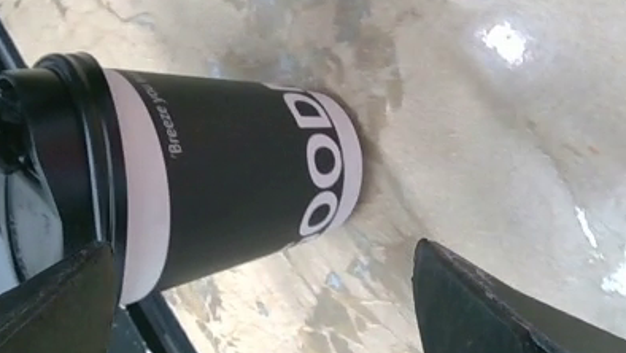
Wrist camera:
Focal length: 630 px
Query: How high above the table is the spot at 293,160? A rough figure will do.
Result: 5 cm.
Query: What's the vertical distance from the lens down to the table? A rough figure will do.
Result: 20 cm.
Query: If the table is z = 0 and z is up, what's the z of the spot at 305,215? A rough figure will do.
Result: 4 cm.
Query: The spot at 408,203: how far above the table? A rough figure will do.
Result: 0 cm.
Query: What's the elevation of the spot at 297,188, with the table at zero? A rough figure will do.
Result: 5 cm.
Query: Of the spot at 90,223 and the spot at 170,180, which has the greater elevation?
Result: The spot at 90,223.
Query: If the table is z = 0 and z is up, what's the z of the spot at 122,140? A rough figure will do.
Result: 11 cm.
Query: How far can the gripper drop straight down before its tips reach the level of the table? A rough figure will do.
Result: 10 cm.
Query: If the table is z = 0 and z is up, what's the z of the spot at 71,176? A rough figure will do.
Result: 12 cm.
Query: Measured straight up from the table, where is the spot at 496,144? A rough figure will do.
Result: 0 cm.
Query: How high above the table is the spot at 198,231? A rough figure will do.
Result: 9 cm.
